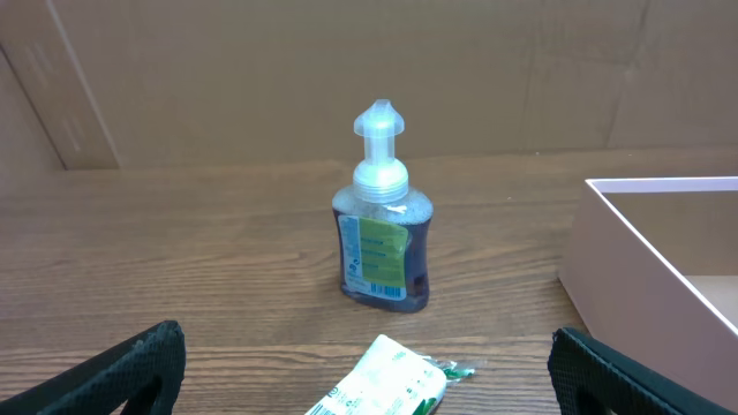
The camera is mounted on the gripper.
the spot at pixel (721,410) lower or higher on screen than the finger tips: Lower.
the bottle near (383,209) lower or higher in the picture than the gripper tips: Higher.
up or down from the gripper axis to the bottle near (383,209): Down.
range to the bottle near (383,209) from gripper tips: 18.8 cm.
